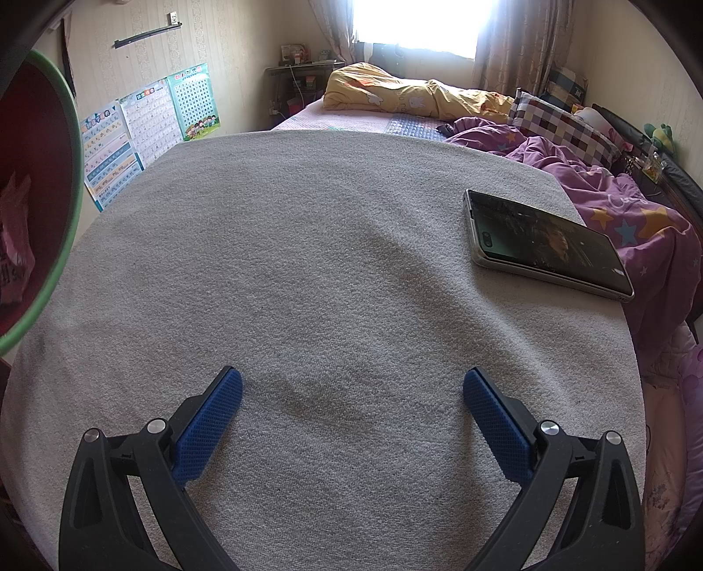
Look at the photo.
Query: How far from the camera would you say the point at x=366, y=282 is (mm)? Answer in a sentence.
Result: The estimated depth of the point at x=366, y=282 from the camera is 143mm.
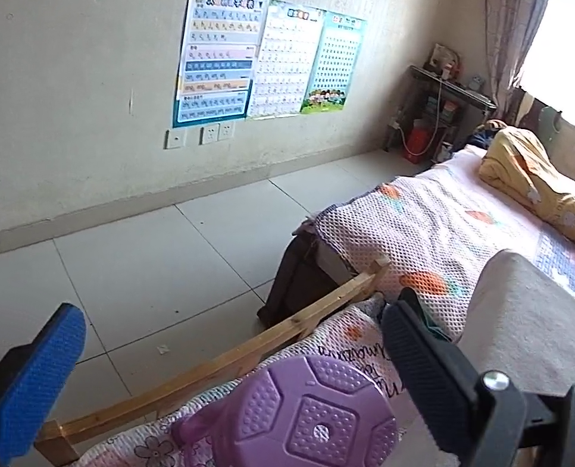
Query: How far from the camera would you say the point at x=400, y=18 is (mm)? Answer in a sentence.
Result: The estimated depth of the point at x=400, y=18 from the camera is 2061mm.
